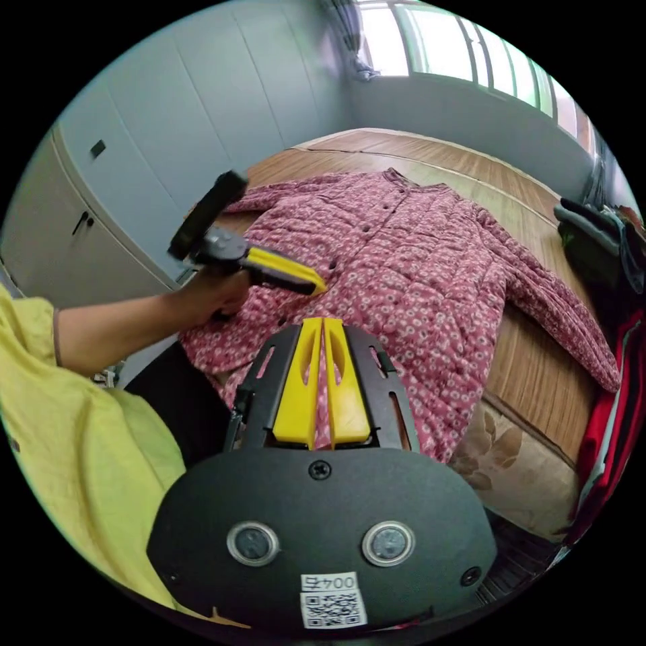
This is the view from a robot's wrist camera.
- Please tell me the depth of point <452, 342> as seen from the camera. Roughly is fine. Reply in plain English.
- The z-distance from the camera to point <452, 342> is 22 cm.
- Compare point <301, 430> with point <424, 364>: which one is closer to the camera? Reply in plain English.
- Depth-wise, of point <301, 430> and point <424, 364>, the nearer is point <301, 430>.
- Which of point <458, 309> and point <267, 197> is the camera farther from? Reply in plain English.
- Looking at point <458, 309> and point <267, 197>, the one further back is point <267, 197>.
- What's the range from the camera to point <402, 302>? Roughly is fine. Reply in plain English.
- The depth at point <402, 302> is 27 cm.
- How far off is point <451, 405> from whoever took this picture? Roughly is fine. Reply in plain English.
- By my estimate, point <451, 405> is 20 cm from the camera.
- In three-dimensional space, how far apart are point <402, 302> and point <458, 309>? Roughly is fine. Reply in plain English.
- The distance of point <402, 302> from point <458, 309> is about 9 cm.
